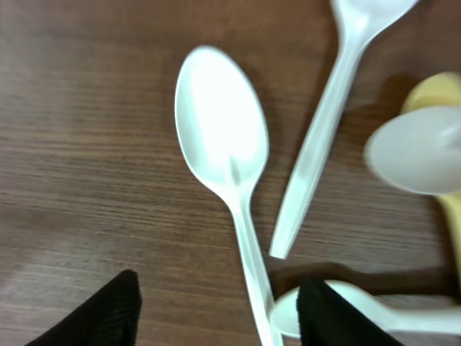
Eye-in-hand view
Question: What is the current distance between the fingertips and the yellow spoon? Round it.
Answer: 12 centimeters

